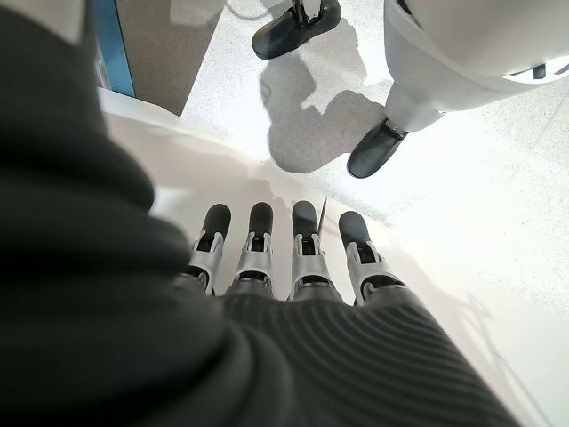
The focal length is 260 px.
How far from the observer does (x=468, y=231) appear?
1.757ft

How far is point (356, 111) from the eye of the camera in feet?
1.78

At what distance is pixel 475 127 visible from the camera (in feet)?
1.63

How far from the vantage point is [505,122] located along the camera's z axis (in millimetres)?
484

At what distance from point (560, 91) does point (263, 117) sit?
539 millimetres

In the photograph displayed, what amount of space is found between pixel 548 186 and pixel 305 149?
1.497 ft

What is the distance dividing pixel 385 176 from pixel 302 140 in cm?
18.8

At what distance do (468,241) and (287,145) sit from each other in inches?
16.60

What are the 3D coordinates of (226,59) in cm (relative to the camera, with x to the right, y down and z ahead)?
(-7.8, -34.3, 58.4)

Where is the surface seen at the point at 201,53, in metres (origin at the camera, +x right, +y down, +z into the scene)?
(-0.132, -0.352, 0.581)

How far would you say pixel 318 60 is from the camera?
1.784 feet

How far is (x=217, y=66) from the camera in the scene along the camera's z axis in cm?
59.0

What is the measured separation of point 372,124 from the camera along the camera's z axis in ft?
1.78

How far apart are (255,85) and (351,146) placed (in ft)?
0.81

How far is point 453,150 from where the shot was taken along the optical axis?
0.52 m

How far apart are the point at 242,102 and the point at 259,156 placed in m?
0.12

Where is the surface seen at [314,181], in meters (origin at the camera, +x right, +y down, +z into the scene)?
(0.116, -0.076, 0.588)

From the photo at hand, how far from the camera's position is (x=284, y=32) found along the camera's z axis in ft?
1.67
